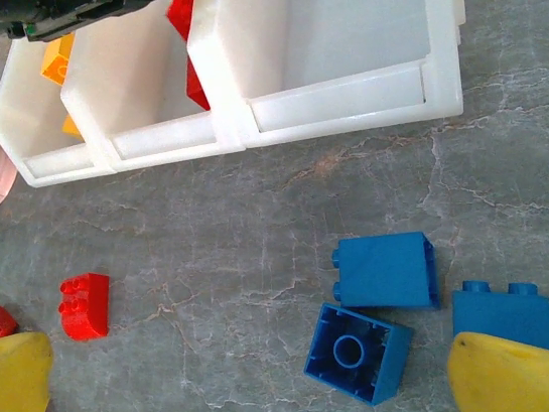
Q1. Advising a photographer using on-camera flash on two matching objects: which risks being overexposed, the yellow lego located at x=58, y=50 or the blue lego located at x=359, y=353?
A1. the blue lego

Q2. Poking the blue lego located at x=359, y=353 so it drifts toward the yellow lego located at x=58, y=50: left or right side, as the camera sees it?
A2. right

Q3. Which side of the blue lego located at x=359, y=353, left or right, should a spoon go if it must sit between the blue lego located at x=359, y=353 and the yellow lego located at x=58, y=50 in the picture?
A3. left

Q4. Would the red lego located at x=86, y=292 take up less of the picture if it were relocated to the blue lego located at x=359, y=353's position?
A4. no

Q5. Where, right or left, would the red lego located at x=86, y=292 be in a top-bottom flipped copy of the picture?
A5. left

